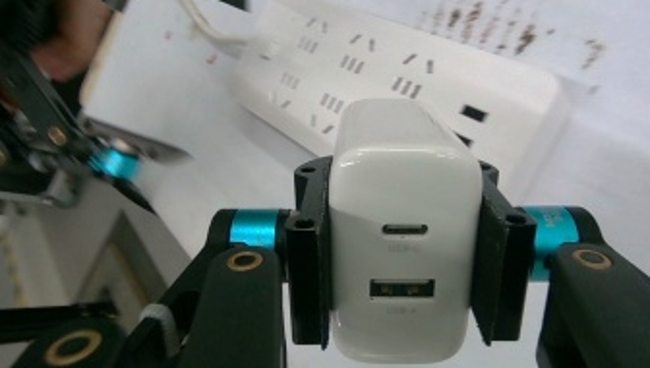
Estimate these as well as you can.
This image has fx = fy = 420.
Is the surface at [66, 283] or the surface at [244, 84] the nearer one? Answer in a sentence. Of the surface at [66, 283] and the surface at [244, 84], the camera is closer to the surface at [244, 84].
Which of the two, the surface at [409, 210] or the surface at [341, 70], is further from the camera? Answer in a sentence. Between the surface at [409, 210] and the surface at [341, 70], the one lying at greater depth is the surface at [341, 70].
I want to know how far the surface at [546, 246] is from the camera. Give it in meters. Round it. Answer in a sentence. The surface at [546, 246] lies at roughly 0.08 m from the camera.
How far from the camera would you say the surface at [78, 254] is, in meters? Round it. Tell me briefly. The surface at [78, 254] is at a depth of 1.88 m.
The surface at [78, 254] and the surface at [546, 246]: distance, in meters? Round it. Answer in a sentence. From the surface at [78, 254] to the surface at [546, 246] it is 2.13 m.
